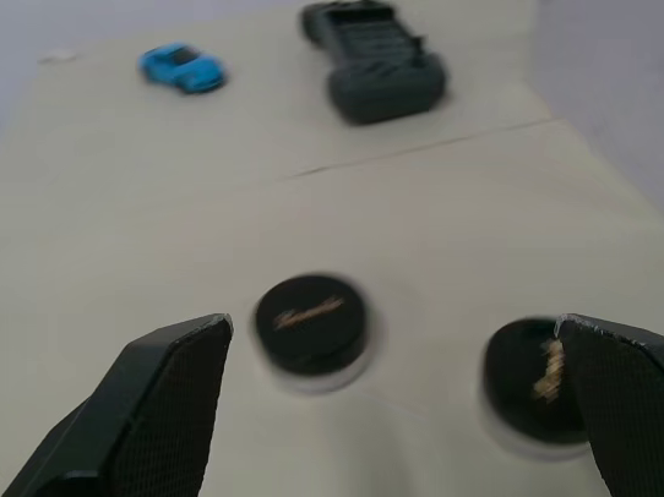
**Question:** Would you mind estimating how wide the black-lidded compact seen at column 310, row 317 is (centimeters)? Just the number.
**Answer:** 5.0

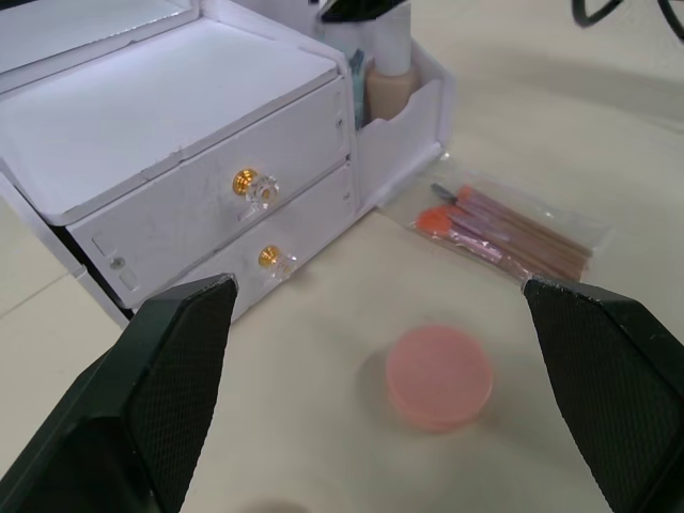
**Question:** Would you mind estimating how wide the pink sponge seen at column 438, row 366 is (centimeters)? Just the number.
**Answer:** 5.2

